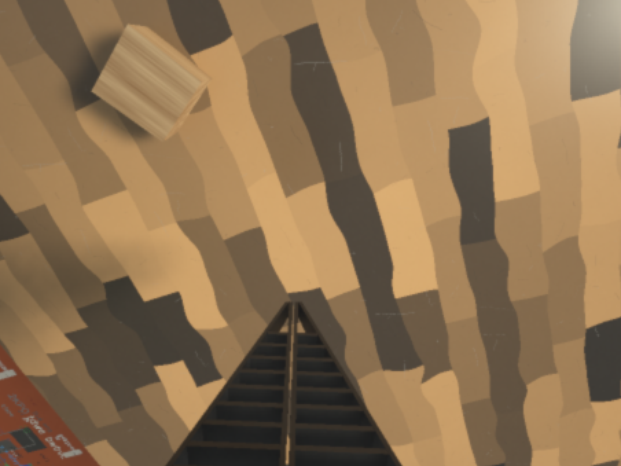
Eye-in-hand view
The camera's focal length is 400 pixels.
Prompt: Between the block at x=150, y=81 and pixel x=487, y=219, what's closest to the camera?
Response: The block at x=150, y=81.

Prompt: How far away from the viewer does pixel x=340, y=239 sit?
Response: Approx. 10.2 inches.

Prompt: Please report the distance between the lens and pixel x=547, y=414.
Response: Approx. 13.0 inches.

